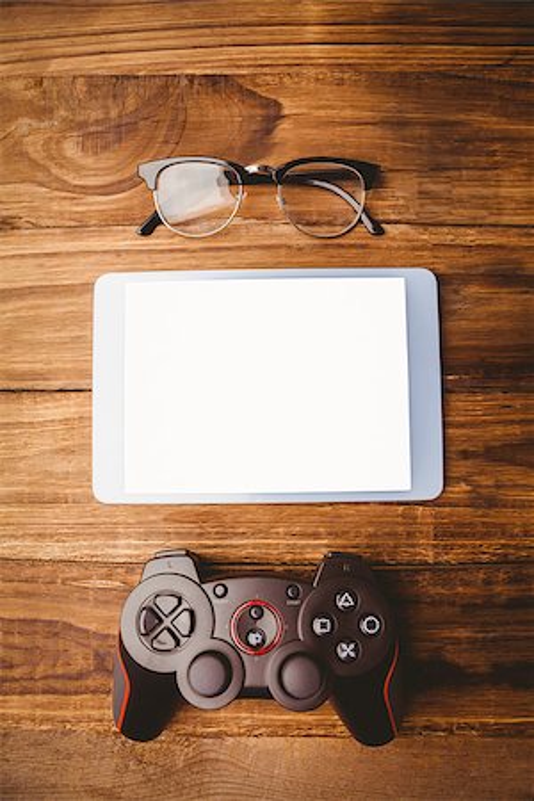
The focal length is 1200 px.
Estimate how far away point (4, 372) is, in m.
0.705
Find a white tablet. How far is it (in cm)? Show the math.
Position in the image: (267, 387)
Edge pixels: (93, 390), (438, 383)
Span in pixels = √((438 − 93)² + (390 − 383)²) = 345 px
Physical span ≈ 20.0 cm
Distance = focal length × physical span ÷ span in pixels = 1200 × 20.0 ÷ 345 = 69.6 cm
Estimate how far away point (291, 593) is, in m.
0.666
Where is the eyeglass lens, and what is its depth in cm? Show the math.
Position in the image: (198, 196)
Edge pixels: (155, 202), (241, 191)
Span in pixels = √((241 − 155)² + (202 − 191)²) = 87 px
Physical span ≈ 5.0 cm
Distance = focal length × physical span ÷ span in pixels = 1200 × 5.0 ÷ 87 = 69.0 cm
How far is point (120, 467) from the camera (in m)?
0.696
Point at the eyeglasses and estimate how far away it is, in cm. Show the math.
Position in the image: (226, 184)
Edge pixels: (148, 187), (364, 194)
Span in pixels = √((364 − 148)² + (194 − 187)²) = 216 px
Physical span ≈ 12.6 cm
Distance = focal length × physical span ÷ span in pixels = 1200 × 12.6 ÷ 216 = 70.0 cm
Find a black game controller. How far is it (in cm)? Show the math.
Position in the image: (257, 647)
Edge pixels: (121, 643), (396, 647)
Span in pixels = √((396 − 121)² + (647 − 643)²) = 275 px
Physical span ≈ 15.2 cm
Distance = focal length × physical span ÷ span in pixels = 1200 × 15.2 ÷ 275 = 66.3 cm
